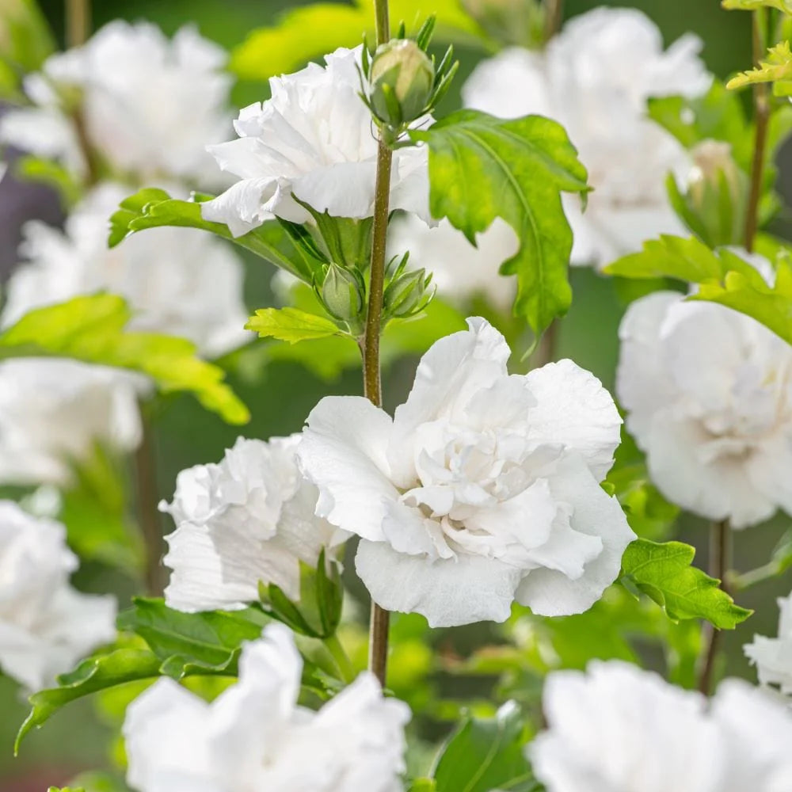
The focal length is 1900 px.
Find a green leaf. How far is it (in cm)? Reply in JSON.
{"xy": [511, 194], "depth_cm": 50.6}
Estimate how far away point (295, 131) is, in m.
0.486
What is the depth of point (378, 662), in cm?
50.2
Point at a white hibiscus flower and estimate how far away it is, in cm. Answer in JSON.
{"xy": [476, 485], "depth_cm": 46.8}
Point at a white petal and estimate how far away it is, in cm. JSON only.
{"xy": [437, 585], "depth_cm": 46.0}
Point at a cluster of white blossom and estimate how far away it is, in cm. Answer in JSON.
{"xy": [312, 153], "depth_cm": 49.0}
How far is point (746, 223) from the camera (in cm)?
64.1
